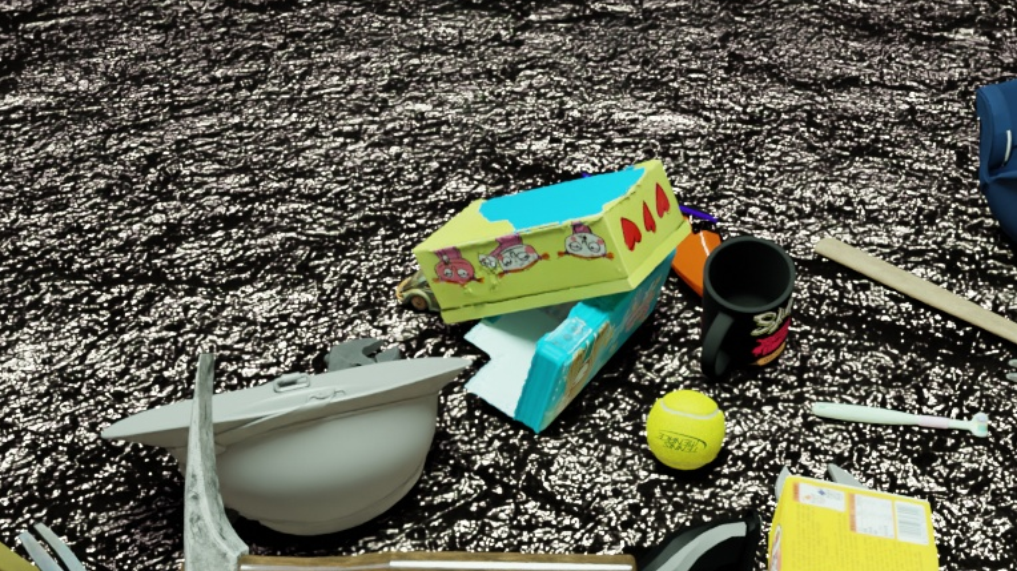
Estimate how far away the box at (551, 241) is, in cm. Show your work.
Edge pixels: (422, 276), (683, 215)
Actual size ≈ 24.1 cm
Size in pixels = √((683 - 422)² + (276 - 215)²) = 268 px
Focal length ≈ 1220 px
Distance from the camera = focal length · actual size / size in pixels = 1220 · 24.1 / 268 = 109.7 cm
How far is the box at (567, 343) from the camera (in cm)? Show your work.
Edge pixels: (670, 255), (515, 420)
Actual size ≈ 20.5 cm
Size in pixels = √((670 - 515)² + (420 - 255)²) = 226 px
Distance from the camera = focal length · actual size / size in pixels = 1220 · 20.5 / 226 = 110.7 cm
